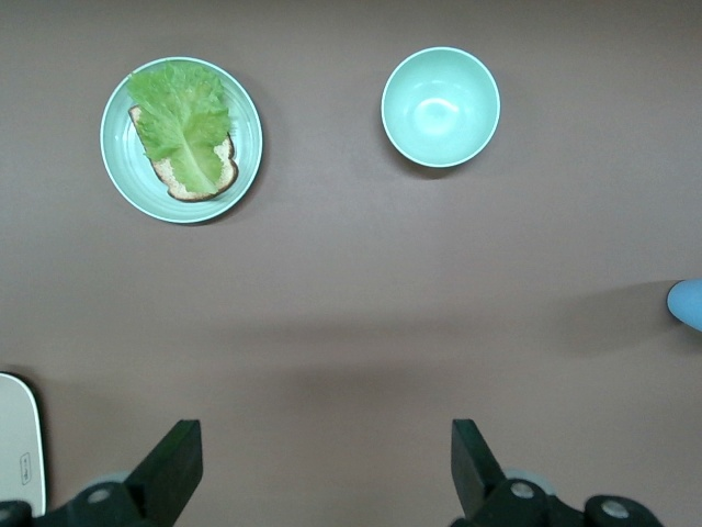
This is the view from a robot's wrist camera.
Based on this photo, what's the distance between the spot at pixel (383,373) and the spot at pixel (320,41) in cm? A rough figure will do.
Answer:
around 44 centimetres
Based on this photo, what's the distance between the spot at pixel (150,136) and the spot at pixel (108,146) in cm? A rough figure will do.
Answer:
around 6 centimetres
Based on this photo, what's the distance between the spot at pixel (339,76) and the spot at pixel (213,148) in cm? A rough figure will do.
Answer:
around 18 centimetres
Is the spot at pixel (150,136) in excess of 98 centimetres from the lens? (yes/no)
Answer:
no
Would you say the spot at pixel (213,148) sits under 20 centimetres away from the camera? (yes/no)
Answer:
no
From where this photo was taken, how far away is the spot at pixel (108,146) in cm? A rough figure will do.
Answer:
around 53 centimetres
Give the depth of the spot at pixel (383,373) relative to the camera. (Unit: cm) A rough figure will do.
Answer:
around 57 centimetres
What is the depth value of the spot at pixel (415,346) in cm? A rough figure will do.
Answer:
around 56 centimetres
